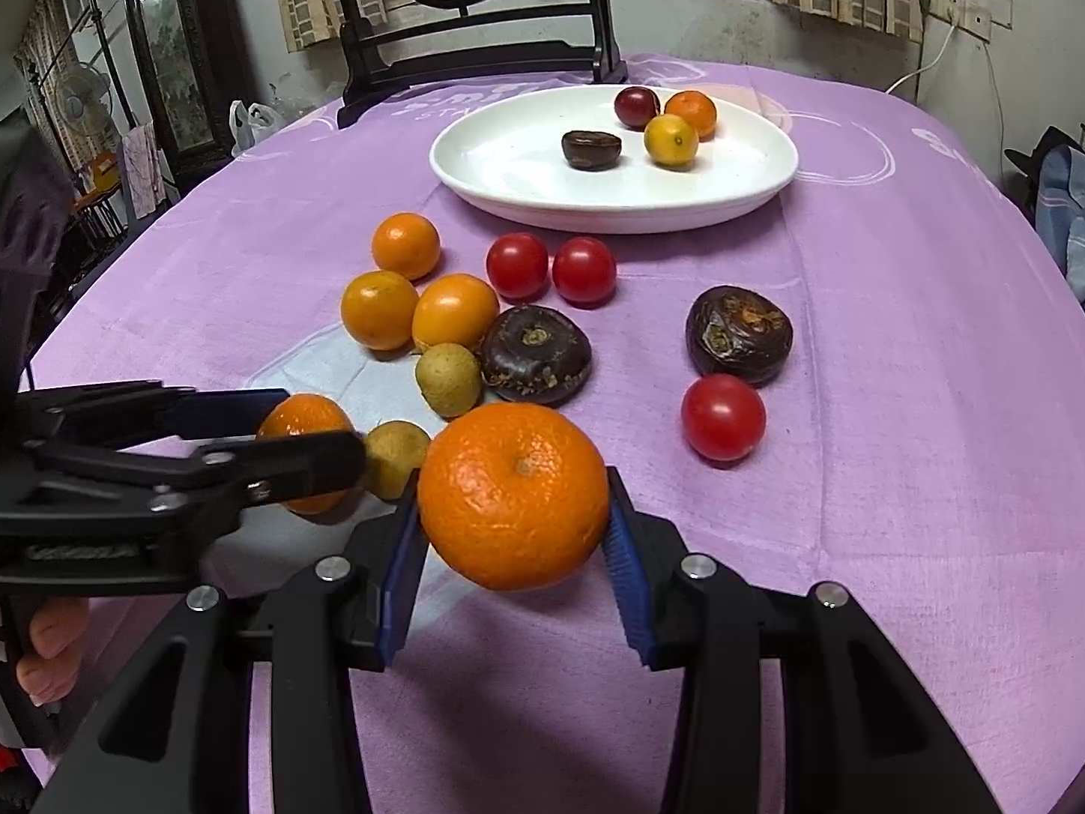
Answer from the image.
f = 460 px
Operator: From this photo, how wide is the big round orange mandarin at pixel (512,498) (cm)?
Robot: ~4.3 cm
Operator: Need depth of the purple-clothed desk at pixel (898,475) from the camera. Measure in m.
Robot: ~0.122 m
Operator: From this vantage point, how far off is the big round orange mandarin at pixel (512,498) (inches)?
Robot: ~3.6 in
